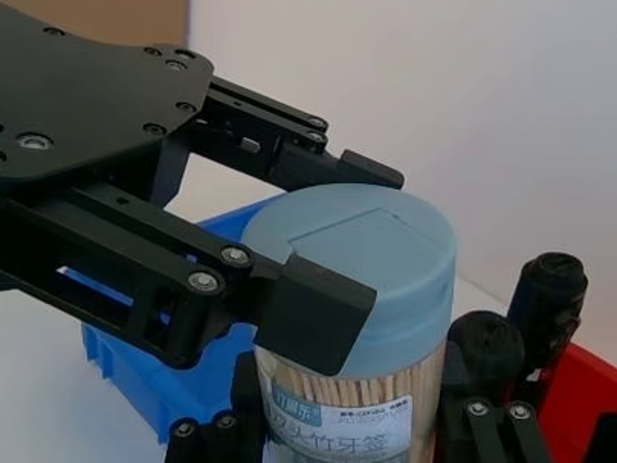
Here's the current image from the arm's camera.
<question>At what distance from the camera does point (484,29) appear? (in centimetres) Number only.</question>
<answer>51.2</answer>
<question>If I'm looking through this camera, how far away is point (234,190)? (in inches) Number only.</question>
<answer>27.9</answer>
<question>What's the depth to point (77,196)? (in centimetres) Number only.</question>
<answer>10.9</answer>
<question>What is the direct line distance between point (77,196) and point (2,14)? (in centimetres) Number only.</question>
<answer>6.9</answer>
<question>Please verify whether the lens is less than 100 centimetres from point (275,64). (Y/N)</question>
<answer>Y</answer>
